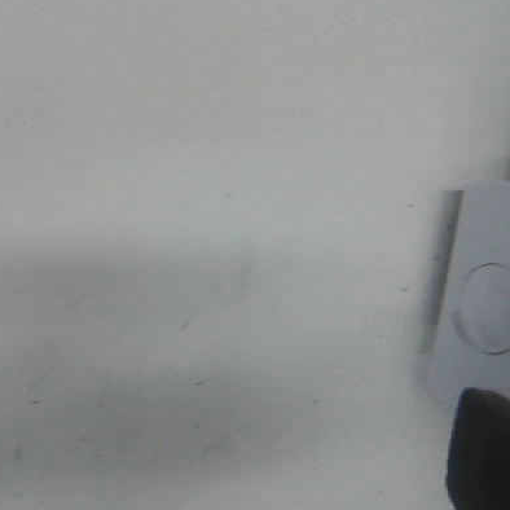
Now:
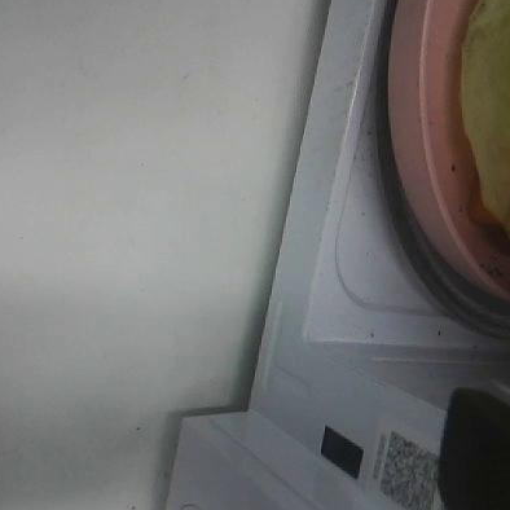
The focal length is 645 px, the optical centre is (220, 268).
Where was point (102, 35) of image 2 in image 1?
out of view
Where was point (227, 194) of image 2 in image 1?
out of view
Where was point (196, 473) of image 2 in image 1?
[490, 229]
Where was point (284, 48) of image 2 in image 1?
out of view
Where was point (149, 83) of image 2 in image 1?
out of view
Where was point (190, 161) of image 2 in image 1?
out of view
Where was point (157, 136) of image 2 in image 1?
out of view
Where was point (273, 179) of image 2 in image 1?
out of view
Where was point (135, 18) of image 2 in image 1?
out of view
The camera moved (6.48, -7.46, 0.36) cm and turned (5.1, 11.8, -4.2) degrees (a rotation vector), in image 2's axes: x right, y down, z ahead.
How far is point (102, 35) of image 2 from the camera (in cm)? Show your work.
Same point in image 1: out of view, so can't triangulate
Depth by eye ≈ 25.9 cm
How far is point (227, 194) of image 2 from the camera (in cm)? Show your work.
Same point in image 1: out of view, so can't triangulate
Depth by eye ≈ 30.0 cm
